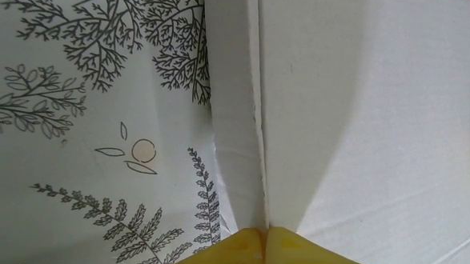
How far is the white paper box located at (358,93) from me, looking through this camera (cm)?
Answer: 11.6 centimetres.
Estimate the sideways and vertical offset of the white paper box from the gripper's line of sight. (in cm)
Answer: 3.5 centimetres to the right, then 3.4 centimetres up.
